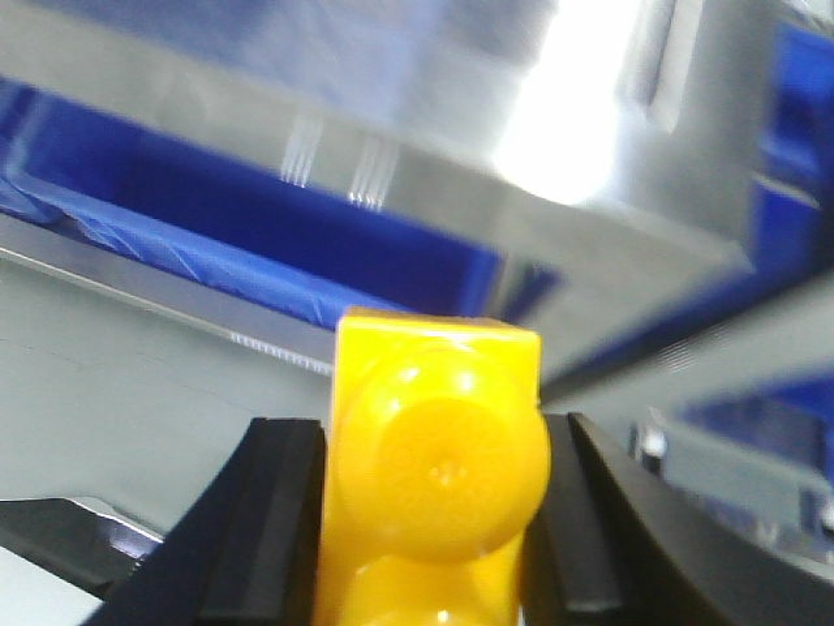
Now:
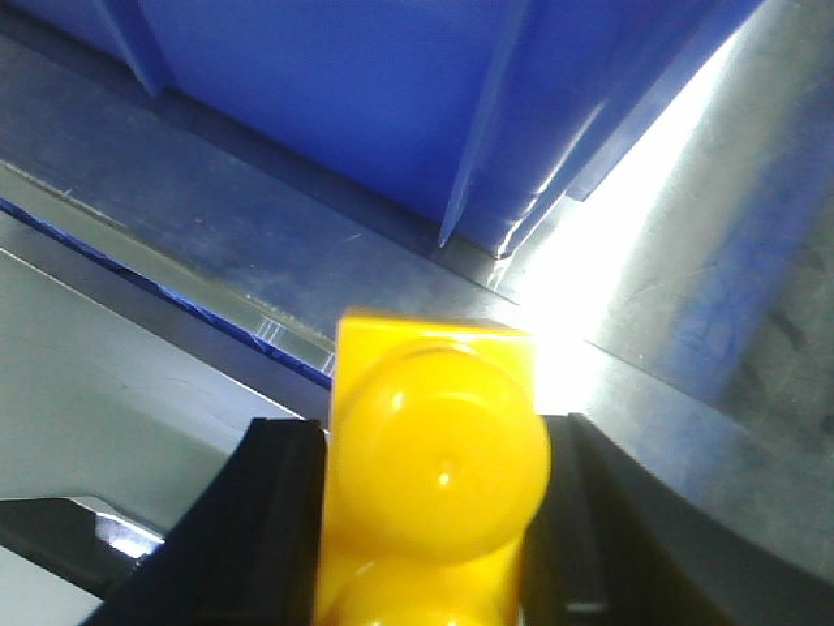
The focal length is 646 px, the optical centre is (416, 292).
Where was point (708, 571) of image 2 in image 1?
on the gripper
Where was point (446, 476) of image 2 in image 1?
moved
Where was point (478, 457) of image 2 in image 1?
moved
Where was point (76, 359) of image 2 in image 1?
[26, 349]
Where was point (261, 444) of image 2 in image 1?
on the gripper
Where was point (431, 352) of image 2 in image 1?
moved
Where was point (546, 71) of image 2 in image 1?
out of view
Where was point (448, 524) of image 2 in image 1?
moved
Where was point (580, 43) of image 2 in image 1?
out of view
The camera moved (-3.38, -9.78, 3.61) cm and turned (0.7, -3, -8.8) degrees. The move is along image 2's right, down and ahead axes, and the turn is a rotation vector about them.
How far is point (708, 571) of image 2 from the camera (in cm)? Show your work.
Same point in image 1: it moves with the camera, so can't triangulate
Estimated depth: about 6.8 cm
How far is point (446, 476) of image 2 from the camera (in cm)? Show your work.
Same point in image 1: it moved, so can't triangulate
Estimated depth: about 8.0 cm
